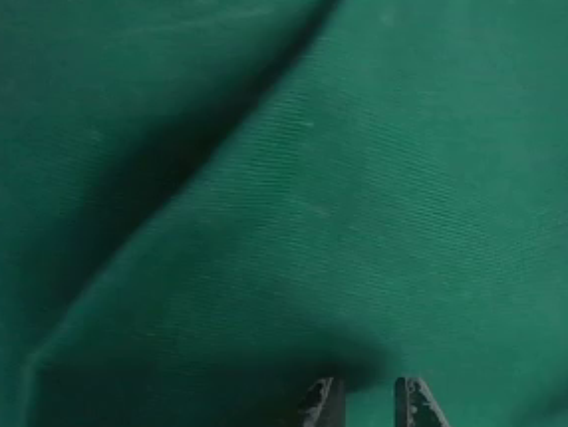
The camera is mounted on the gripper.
Query: Is pixel (2,408) at less than 20 centimetres from the camera?
Result: yes
Query: in the picture how much farther away pixel (561,398) is than pixel (336,398)
Measure in cm. Don't use digits.
Result: eight centimetres
Query: Range to pixel (457,334)? Measure in cm. Don't use digits.
Result: seventeen centimetres
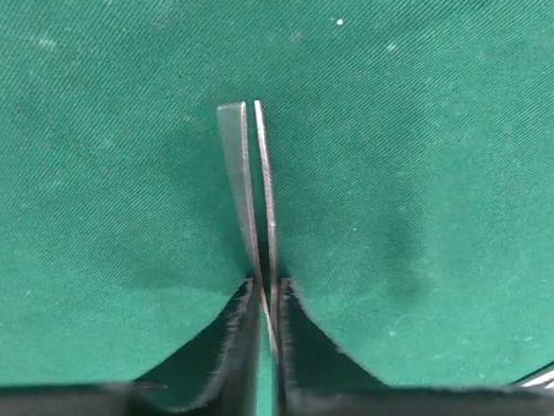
Query: Is pixel (546,97) at less than 22 centimetres from the camera?
Result: yes
Query: in the picture how much farther away pixel (457,211) is than pixel (325,383)
Measure in cm. Don't use digits.
Result: six centimetres
Query: Range to pixel (39,300)? Measure in cm. Don't use digits.
Result: fifteen centimetres
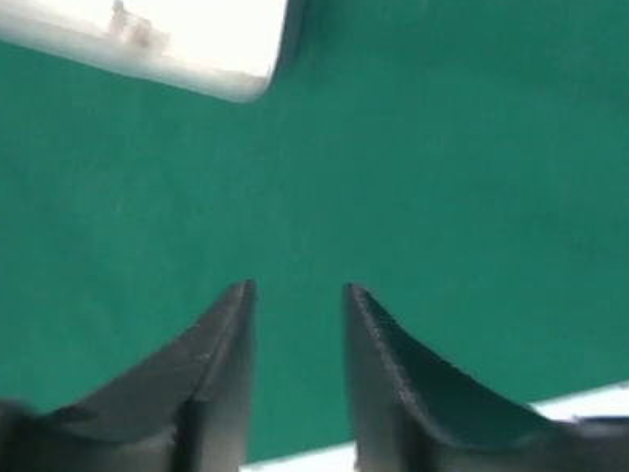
Query: Is pixel (544,13) at less than 51 centimetres from the camera?
Result: yes
Query: in the picture how much farther away pixel (336,365) is than pixel (610,239)
Measure in cm. Don't use digits.
Result: seven centimetres
Query: Range to pixel (612,61)? Measure in cm. Don't use digits.
Result: twenty-one centimetres
